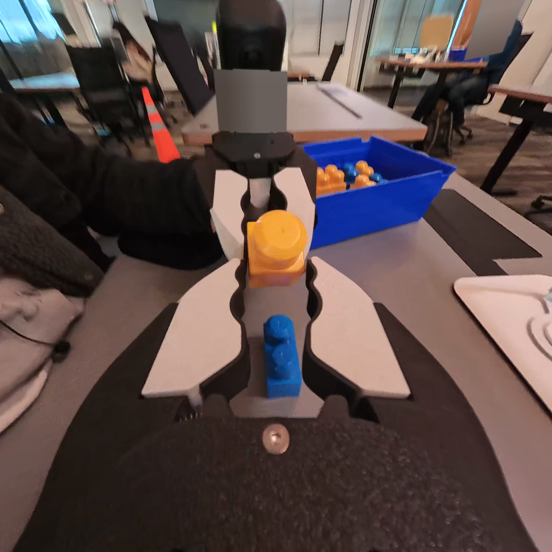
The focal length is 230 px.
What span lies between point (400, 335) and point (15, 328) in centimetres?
32.4

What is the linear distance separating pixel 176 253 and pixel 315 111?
875 mm

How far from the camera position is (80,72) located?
242.3 cm

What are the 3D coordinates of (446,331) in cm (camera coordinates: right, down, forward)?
(20.5, 6.7, 27.8)

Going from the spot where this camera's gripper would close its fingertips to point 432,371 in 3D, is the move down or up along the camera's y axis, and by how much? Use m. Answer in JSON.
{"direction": "down", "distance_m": 0.036}

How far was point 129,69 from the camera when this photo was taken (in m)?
3.242

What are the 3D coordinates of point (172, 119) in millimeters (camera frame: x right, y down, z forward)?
(-1806, -2742, 4057)

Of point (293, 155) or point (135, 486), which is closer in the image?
point (135, 486)

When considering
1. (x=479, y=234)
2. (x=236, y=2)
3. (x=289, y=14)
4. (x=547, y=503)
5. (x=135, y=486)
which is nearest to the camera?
(x=135, y=486)

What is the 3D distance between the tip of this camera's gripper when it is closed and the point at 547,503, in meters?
0.274

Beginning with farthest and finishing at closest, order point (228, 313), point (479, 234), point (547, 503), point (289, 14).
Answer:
point (289, 14)
point (479, 234)
point (547, 503)
point (228, 313)

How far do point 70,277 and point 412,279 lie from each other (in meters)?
0.461

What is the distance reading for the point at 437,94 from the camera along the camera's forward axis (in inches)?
103.17

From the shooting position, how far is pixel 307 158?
0.676 feet

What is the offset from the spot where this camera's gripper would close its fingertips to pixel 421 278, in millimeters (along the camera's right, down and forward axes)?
(215, 12, 198)

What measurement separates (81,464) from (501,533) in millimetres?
81

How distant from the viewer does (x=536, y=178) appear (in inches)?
90.92

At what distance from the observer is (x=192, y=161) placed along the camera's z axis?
320 mm

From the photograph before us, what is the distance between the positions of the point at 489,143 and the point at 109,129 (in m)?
5.075

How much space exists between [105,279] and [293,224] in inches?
13.67

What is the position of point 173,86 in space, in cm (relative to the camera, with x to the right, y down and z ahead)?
(-209.1, -387.3, 473.8)

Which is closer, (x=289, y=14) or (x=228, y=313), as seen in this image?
(x=228, y=313)

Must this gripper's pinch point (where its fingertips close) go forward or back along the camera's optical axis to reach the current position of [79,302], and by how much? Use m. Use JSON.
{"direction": "forward", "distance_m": 0.155}

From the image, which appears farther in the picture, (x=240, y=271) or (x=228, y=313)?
(x=240, y=271)

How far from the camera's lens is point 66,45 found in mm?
2296

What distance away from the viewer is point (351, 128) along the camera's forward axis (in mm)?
719

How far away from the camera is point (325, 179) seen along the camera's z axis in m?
0.455
